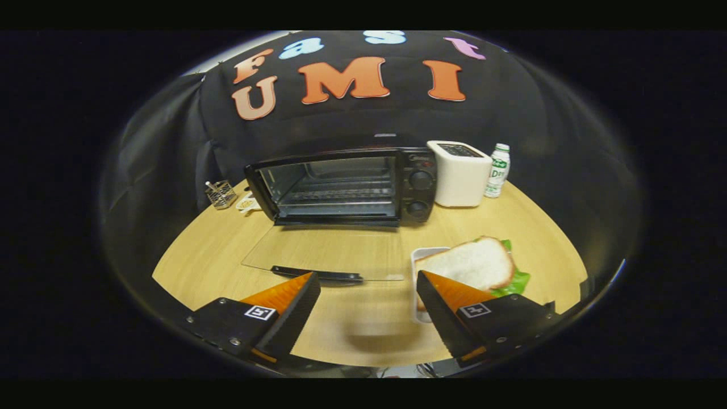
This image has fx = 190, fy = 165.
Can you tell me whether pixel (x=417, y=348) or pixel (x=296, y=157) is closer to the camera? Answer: Pixel (x=417, y=348).
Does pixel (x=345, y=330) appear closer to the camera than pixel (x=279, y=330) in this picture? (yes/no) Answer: No.
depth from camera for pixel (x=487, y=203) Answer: Roughly 443 mm.
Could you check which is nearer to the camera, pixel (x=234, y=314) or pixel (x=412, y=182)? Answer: Pixel (x=234, y=314).
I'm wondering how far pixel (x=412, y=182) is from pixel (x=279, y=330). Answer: Roughly 287 mm.
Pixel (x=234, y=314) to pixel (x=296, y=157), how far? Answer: Roughly 299 mm.
